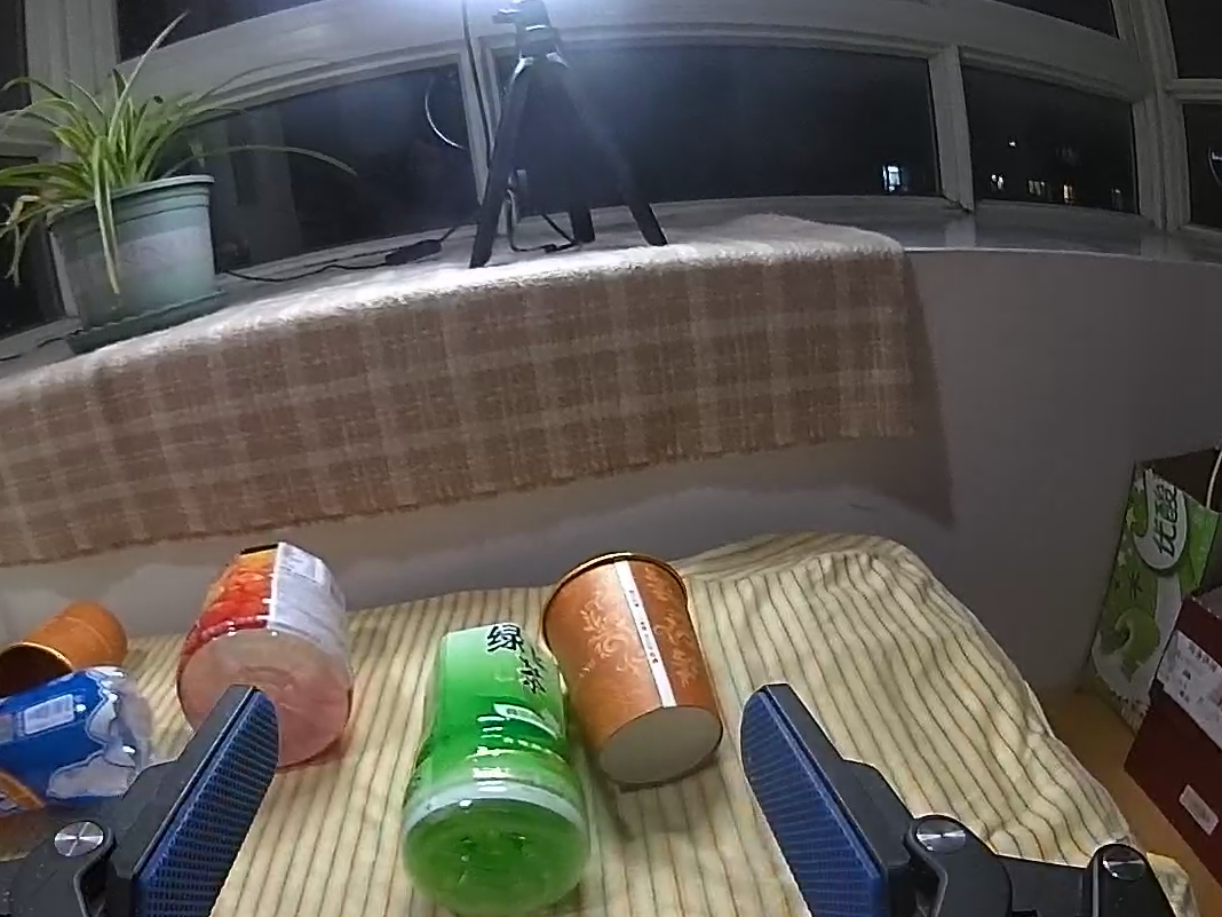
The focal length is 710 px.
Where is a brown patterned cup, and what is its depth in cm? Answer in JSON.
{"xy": [634, 661], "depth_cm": 26.5}
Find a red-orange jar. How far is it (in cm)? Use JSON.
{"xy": [274, 649], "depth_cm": 28.5}
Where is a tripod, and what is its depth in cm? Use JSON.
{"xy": [534, 99], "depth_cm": 42.7}
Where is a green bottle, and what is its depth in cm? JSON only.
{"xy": [497, 775], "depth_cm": 21.0}
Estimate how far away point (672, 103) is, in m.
1.013
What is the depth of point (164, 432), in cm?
40.0
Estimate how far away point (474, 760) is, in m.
0.219
